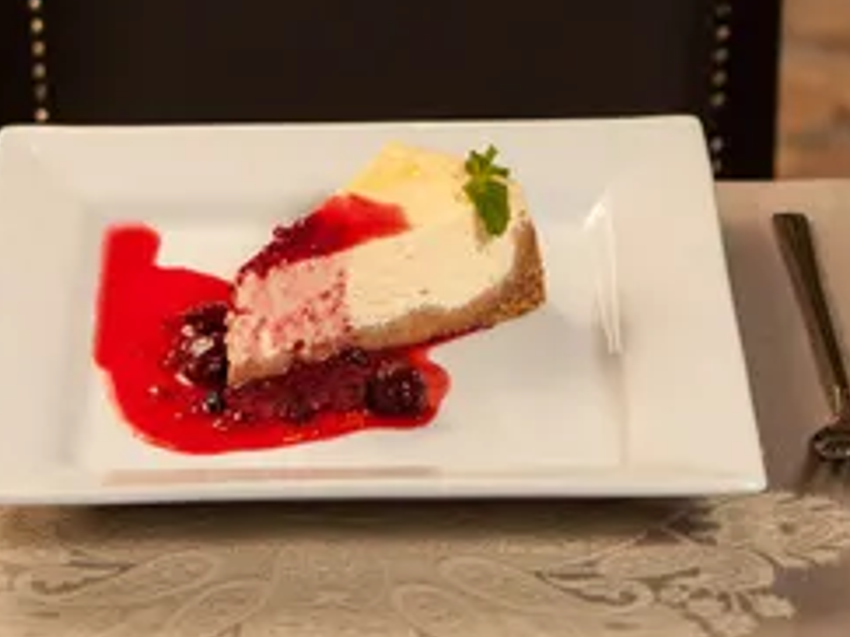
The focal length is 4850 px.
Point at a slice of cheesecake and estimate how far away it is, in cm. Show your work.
Pixel: (390, 264)
Opposite edges: (229, 330), (526, 208)
Span in pixels = √((526 - 229)² + (330 - 208)²) = 321 px
True span ≈ 11.6 cm
Distance = focal length · true span / span in pixels = 4850 · 11.6 / 321 = 175.3 cm
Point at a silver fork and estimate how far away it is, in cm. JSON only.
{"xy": [830, 358], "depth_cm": 179.0}
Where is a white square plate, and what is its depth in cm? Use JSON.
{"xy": [498, 376], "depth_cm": 173.6}
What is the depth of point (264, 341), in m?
1.72
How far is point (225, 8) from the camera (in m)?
2.19
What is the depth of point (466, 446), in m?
1.69
